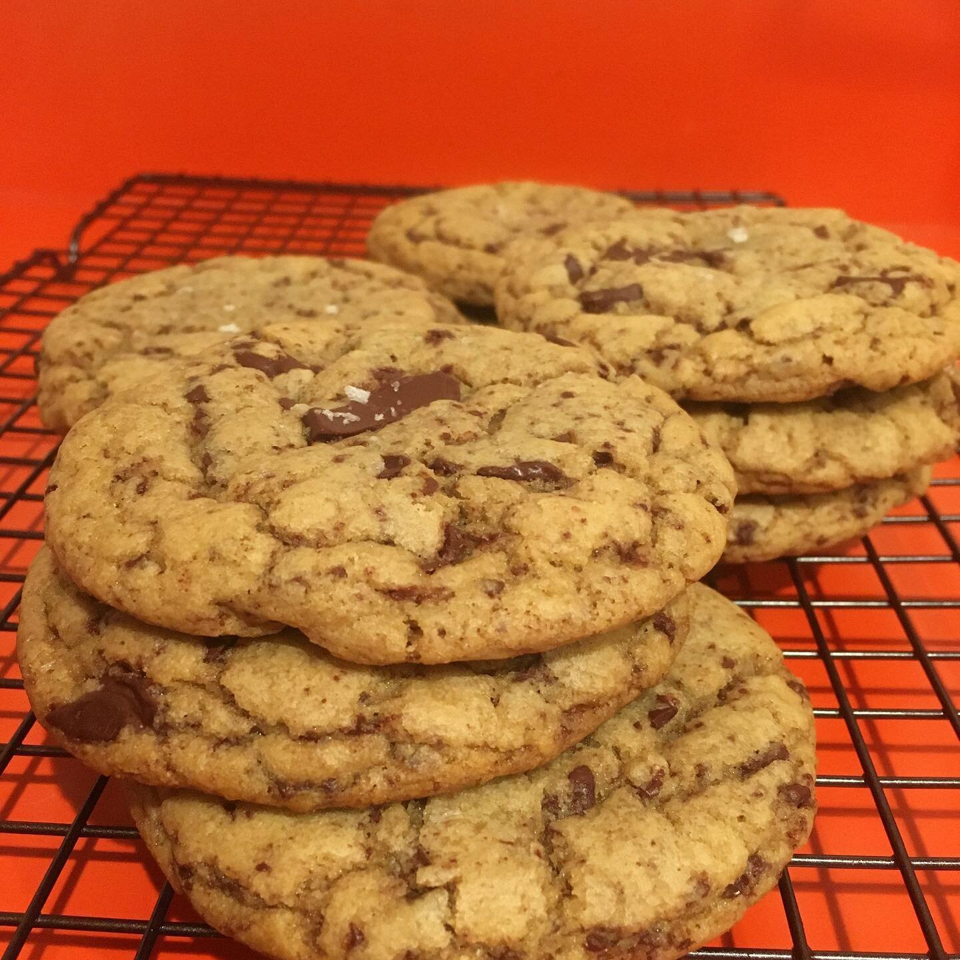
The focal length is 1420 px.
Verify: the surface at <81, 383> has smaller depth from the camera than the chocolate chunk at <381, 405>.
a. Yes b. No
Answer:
b. No
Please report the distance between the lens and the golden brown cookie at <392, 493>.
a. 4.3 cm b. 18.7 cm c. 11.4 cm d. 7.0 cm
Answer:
b. 18.7 cm
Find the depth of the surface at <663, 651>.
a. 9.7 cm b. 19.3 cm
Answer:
b. 19.3 cm
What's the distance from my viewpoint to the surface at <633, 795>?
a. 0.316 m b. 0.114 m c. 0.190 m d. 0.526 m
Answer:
c. 0.190 m
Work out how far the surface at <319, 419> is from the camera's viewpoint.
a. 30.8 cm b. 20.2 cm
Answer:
b. 20.2 cm
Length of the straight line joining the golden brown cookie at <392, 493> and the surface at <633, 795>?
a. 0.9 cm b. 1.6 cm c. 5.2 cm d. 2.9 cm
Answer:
c. 5.2 cm
